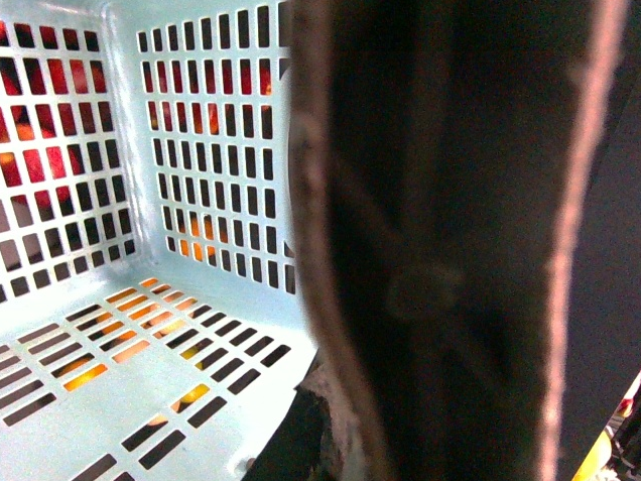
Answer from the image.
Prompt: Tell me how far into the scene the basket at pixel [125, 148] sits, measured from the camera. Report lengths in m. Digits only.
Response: 0.308

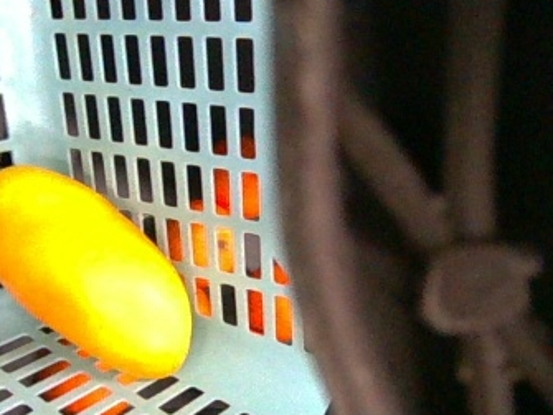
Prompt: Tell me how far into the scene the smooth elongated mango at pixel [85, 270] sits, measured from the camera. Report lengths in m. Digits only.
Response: 0.296

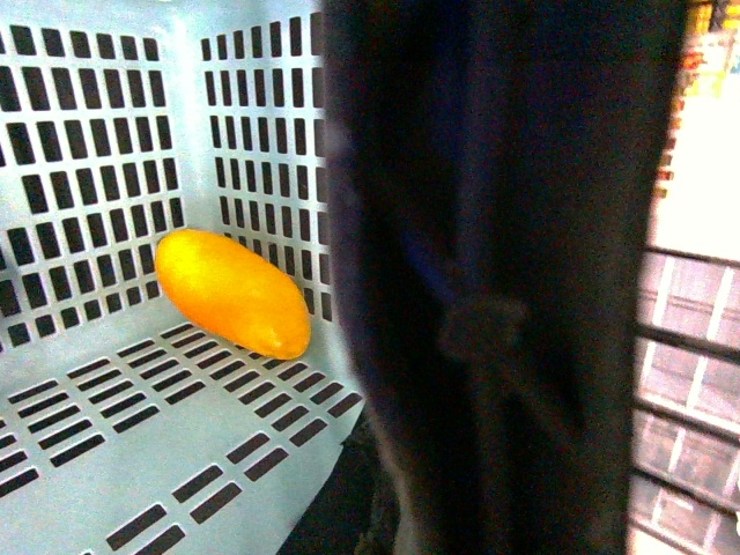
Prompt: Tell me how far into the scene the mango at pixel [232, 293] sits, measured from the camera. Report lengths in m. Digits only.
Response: 0.292

